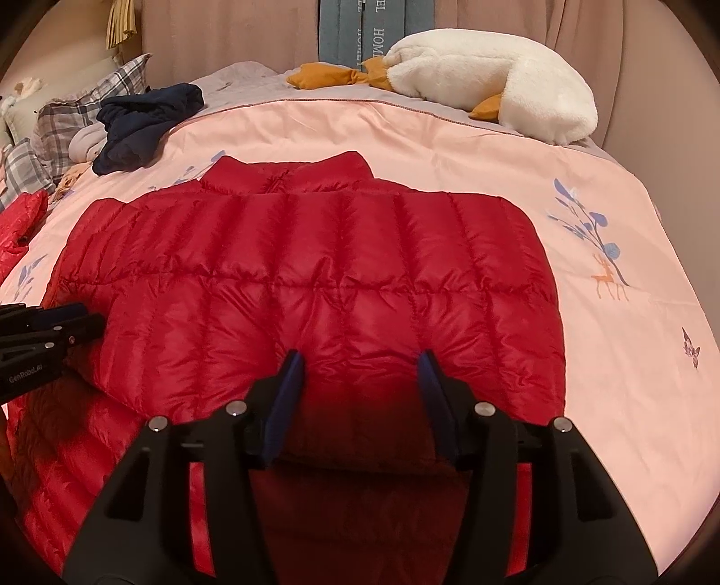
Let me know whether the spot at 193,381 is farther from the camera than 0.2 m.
no
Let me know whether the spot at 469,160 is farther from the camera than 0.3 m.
yes
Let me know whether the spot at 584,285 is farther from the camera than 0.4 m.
no
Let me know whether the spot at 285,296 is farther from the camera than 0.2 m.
no
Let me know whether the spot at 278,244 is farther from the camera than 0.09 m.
yes
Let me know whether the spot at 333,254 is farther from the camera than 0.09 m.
yes
